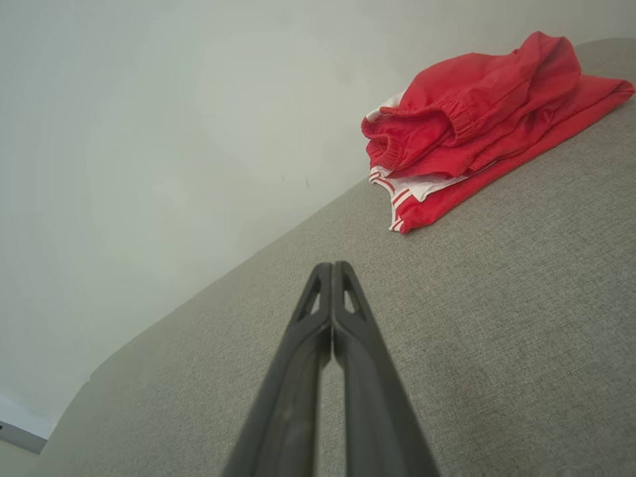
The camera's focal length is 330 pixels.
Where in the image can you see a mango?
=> no mango visible
